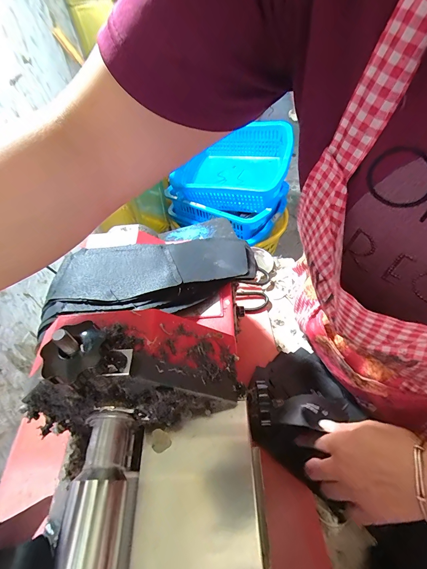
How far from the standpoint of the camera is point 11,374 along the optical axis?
75.4 centimetres

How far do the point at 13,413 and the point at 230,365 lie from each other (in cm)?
75.8

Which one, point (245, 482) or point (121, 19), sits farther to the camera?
point (245, 482)

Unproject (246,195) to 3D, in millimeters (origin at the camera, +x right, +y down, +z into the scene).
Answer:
(132, -361, 1165)

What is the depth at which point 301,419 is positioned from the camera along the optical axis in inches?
14.05

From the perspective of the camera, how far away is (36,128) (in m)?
1.195

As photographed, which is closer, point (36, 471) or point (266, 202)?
point (36, 471)

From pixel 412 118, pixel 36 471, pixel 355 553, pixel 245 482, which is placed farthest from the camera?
pixel 245 482

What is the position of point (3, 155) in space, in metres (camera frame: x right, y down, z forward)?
(-0.142, -0.087, 0.194)

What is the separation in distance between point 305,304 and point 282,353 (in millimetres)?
117

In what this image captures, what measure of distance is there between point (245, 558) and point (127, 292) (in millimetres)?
423

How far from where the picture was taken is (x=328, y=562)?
34.1 centimetres

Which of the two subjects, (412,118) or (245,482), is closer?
(412,118)

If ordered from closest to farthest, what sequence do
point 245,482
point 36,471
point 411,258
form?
point 411,258 < point 36,471 < point 245,482

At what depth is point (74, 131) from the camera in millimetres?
209

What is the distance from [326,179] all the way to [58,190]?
20.0 centimetres

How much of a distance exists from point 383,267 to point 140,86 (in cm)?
20.8

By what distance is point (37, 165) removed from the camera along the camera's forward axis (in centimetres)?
20.8

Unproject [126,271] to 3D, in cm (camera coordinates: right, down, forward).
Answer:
(-10.8, -1.6, 35.7)

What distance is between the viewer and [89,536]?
20.6 cm

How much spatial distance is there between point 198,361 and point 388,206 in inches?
7.66

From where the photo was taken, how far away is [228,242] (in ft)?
1.347

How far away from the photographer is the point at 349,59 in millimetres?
162
